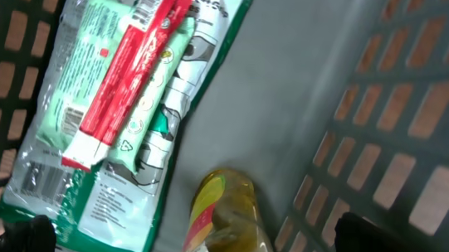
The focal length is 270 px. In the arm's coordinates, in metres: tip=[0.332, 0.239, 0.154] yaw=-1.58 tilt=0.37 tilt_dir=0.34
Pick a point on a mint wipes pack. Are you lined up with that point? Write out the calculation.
Mint wipes pack: pixel (101, 204)
Going straight down, the gripper lands at: (216, 155)
Offset right in the image ~ -0.099 m
Offset up in the image ~ -0.044 m
Image right, in the arm's axes = (cos(yaw), sin(yaw)) = (cos(-1.58), sin(-1.58)) = (-0.009, -1.000)
Image up, in the arm's axes = (-sin(yaw), cos(yaw)) = (1.000, -0.009)
Move = offset right * image right + offset up * image up = -0.099 * (-0.009, -1.000) + (-0.044) * (1.000, -0.009) = (-0.043, 0.099) m
New position = tip + move = (0.332, 0.239) + (-0.043, 0.099) = (0.289, 0.338) m
Distance to move = sqrt((-0.043)**2 + 0.099**2) = 0.108 m
Lined up (within 0.02 m)? 0.108 >= 0.02, so no
